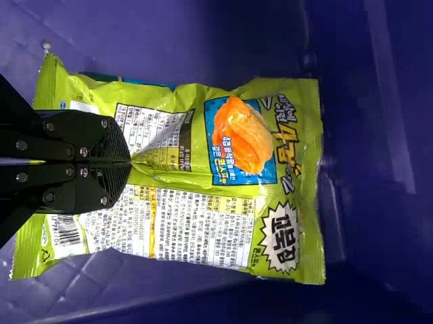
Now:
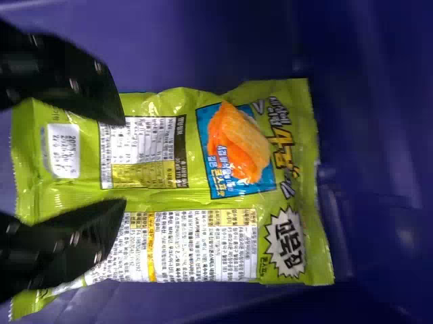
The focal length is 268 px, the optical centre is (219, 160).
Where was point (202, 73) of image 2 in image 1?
[215, 68]
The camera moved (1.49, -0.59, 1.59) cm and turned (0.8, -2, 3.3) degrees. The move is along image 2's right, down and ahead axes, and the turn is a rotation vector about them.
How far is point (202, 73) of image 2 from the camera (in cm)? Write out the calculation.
In image 1: (215, 68)
Lens distortion: small
Corrected for the turn = (215, 68) rotated by (-0.8, 2, -3.3) degrees = (219, 72)
Disparity in x = 219 − 202 = 17 px
Pixels from centre = 219 − 219 = 0 px
Depth = (focal length × move right − pixels from centre × move ahead) / disparity = (268 × 1.49 − 0 × 1.59) / 17 = (399.32 − 0) / 17 = 399.32 / 17 = 23.5 cm
